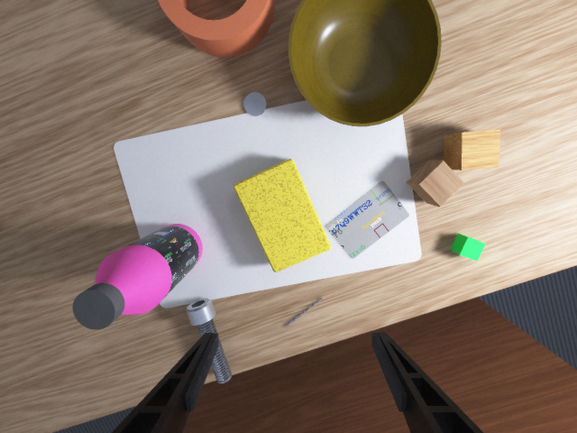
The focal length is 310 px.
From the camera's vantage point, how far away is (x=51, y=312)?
15.51 inches

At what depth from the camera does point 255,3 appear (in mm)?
284

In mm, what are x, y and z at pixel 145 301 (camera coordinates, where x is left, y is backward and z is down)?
(117, -251, 70)

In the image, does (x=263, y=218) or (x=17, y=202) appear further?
(x=17, y=202)

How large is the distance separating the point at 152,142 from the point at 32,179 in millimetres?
154

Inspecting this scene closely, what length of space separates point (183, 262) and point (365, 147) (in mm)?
234

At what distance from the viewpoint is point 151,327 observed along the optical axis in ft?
1.296

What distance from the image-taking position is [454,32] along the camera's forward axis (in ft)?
1.079

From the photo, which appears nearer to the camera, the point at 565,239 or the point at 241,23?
the point at 241,23

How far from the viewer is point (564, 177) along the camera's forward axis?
0.353 m

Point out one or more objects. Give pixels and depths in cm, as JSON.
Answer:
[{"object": "sponge", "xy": [282, 216], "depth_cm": 33.4}, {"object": "coin", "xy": [255, 104], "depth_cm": 34.2}, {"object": "bolt", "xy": [207, 326], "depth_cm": 36.8}, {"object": "bottle", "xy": [138, 276], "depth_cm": 24.5}, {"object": "card", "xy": [367, 219], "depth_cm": 36.4}, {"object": "bowl", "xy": [364, 57], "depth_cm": 33.0}]

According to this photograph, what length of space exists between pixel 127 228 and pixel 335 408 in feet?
2.058

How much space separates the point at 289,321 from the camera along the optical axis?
1.274 feet

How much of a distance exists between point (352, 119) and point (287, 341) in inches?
11.02

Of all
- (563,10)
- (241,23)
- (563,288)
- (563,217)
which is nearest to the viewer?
(241,23)

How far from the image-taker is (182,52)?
337 mm

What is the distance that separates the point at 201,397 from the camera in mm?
928

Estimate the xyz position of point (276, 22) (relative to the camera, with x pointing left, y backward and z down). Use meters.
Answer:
(0.013, -0.330, -0.209)
